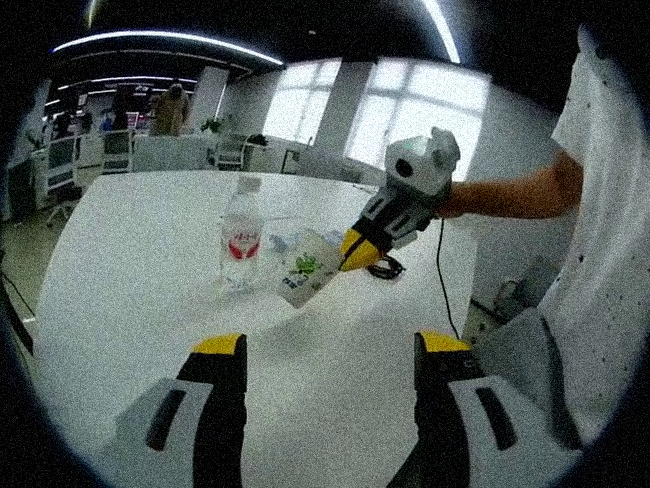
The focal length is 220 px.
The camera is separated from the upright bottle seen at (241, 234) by 26.6cm.
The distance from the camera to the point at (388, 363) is 26.5cm.
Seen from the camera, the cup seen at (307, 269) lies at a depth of 23.0cm.
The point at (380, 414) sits 18.6cm from the camera.
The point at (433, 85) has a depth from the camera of 197.6cm.
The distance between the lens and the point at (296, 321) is 29.5cm.
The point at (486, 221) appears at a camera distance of 191.9cm.
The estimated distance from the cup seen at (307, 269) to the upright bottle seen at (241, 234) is 10.7cm.
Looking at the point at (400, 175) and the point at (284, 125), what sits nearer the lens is the point at (400, 175).
